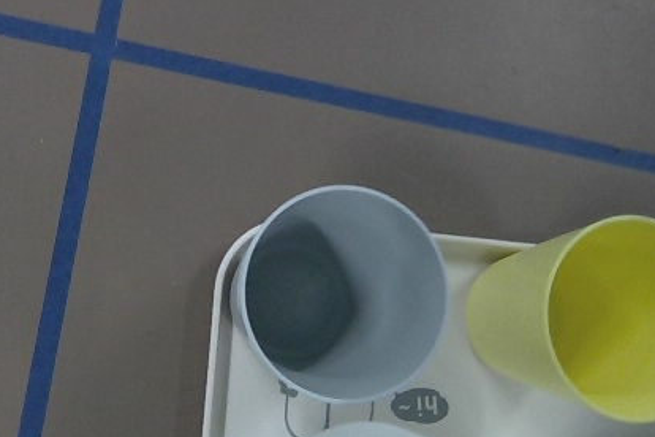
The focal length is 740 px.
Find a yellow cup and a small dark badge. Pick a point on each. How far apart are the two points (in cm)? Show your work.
Yellow cup: pixel (601, 317), depth ≈ 33.7 cm
Small dark badge: pixel (421, 404), depth ≈ 34.6 cm
Gap in the image plane ≈ 9.1 cm
Depth gap = 34.6 − 33.7 = 0.9 cm
Straight-line distance = √(gap in the image plane² + depth gap²) = √(9.1² + 0.9²) = 9.1 cm
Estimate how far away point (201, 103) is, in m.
0.347
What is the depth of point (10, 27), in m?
0.337
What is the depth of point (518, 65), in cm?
37.6
